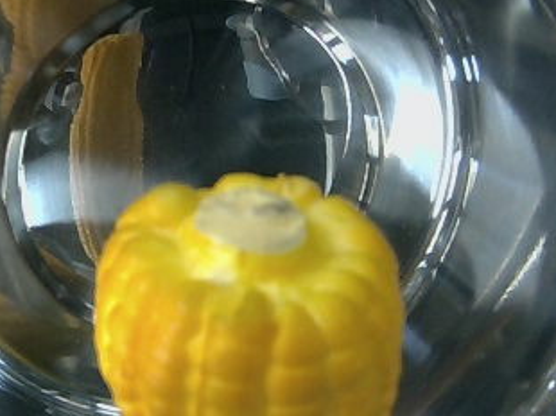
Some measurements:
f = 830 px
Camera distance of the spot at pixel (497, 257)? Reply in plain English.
Depth: 29 cm.
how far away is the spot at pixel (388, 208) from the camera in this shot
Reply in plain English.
32 cm, roughly.
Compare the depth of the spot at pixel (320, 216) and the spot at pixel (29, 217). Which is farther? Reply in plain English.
The spot at pixel (29, 217), by depth.
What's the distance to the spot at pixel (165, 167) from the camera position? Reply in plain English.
Depth: 29 cm.
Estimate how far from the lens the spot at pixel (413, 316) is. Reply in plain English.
Close to 31 cm.
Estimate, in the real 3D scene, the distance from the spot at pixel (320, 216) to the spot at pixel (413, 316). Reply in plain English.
Around 20 cm, point to point.
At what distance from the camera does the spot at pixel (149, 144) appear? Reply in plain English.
It's roughly 28 cm from the lens.
